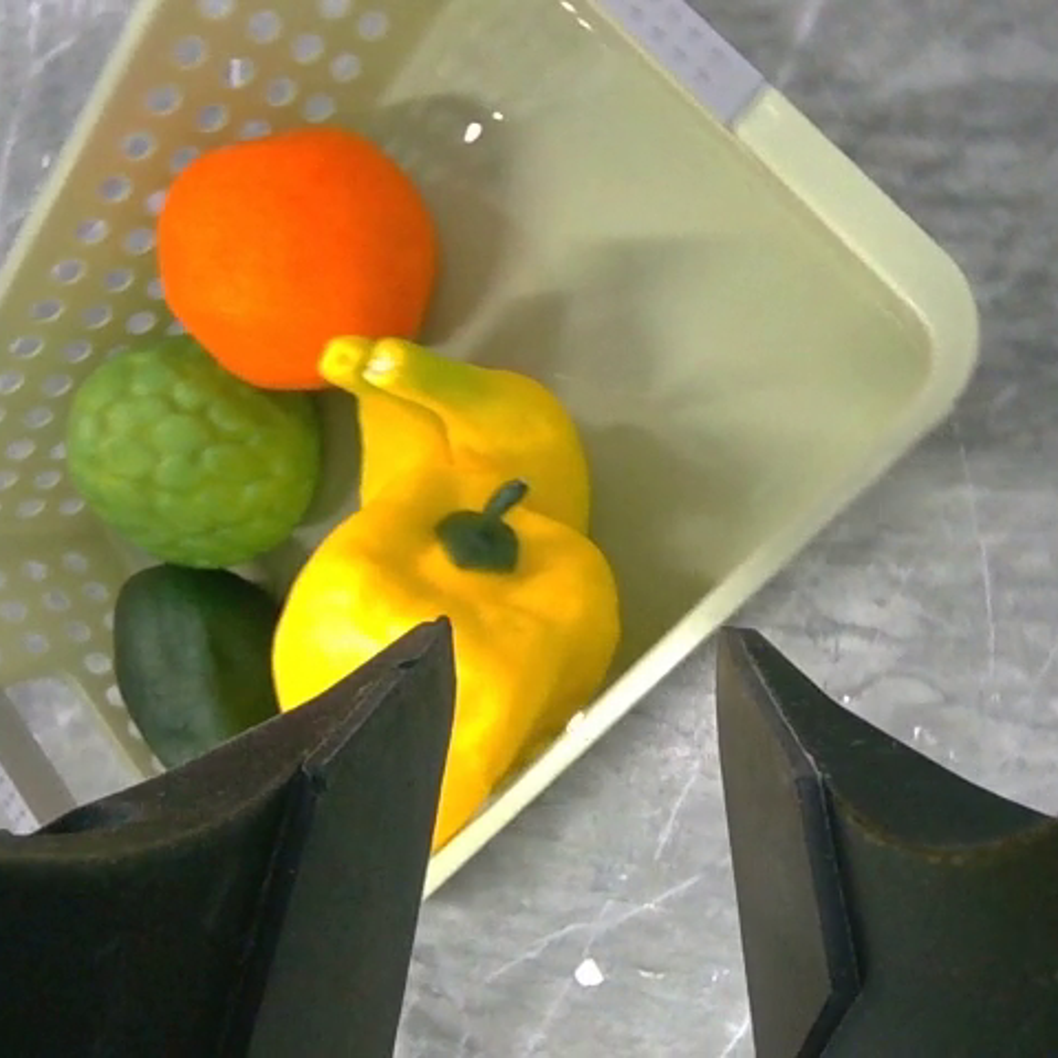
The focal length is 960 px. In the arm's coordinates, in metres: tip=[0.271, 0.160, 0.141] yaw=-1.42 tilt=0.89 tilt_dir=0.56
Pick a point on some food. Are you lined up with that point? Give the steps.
Food: pixel (298, 236)
Where the gripper would land if it went straight down: (809, 559)
Gap right in the picture ≈ -0.115 m
Gap up in the picture ≈ 0.084 m
Picture right, in the arm's axes = (cos(yaw), sin(yaw)) = (cos(-1.42), sin(-1.42)) = (0.150, -0.989)
Picture up, in the arm's axes = (-sin(yaw), cos(yaw)) = (0.989, 0.150)
Move = gap right × picture right + gap up × picture up = -0.115 × (0.150, -0.989) + 0.084 × (0.989, 0.150) = (0.066, 0.126) m
Target = tip + move = (0.271, 0.160) + (0.066, 0.126) = (0.337, 0.286) m
Distance to move = √(0.066² + 0.126²) = 0.142 m
Lined up (within 0.02 m)? 0.142 ≥ 0.02, so no
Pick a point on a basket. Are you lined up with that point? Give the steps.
Basket: pixel (693, 274)
Where the gripper would land if it went straight down: (809, 559)
Gap right in the picture ≈ -0.033 m
Gap up in the picture ≈ 0.080 m
Picture right, in the arm's axes = (cos(yaw), sin(yaw)) = (cos(-1.42), sin(-1.42)) = (0.150, -0.989)
Picture up, in the arm's axes = (-sin(yaw), cos(yaw)) = (0.989, 0.150)
Move = gap right × picture right + gap up × picture up = -0.033 × (0.150, -0.989) + 0.080 × (0.989, 0.150) = (0.074, 0.045) m
Target = tip + move = (0.271, 0.160) + (0.074, 0.045) = (0.345, 0.205) m
Distance to move = √(0.074² + 0.045²) = 0.087 m
Lined up (within 0.02 m)? 0.087 ≥ 0.02, so no
